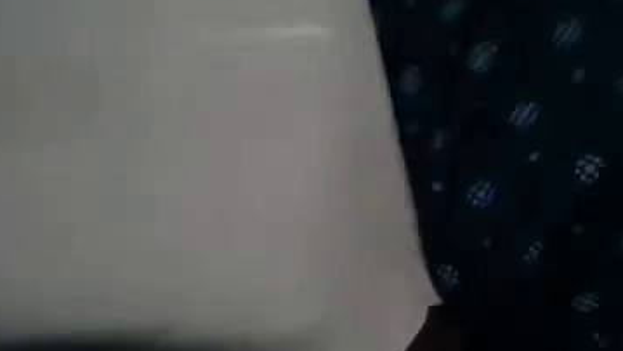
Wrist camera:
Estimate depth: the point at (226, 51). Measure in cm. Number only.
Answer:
15.0
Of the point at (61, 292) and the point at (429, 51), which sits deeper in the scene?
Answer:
point at (61, 292)
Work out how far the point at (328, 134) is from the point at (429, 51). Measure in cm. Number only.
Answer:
3.2
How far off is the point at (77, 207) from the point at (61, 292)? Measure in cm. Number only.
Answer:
2.5
